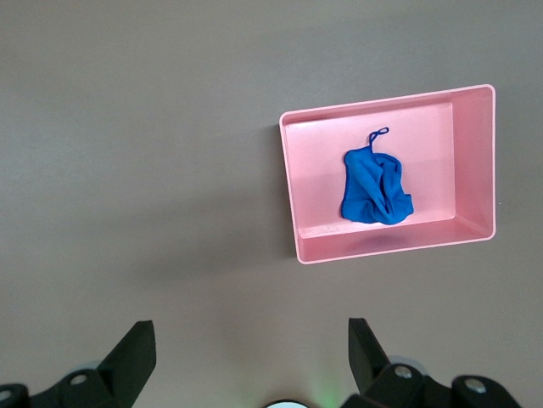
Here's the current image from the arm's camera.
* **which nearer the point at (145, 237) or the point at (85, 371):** The point at (85, 371).
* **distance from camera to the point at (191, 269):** 641 millimetres.
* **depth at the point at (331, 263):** 638 millimetres.
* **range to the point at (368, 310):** 658 millimetres.
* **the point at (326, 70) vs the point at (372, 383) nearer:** The point at (372, 383).
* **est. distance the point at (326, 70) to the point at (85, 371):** 559 millimetres.
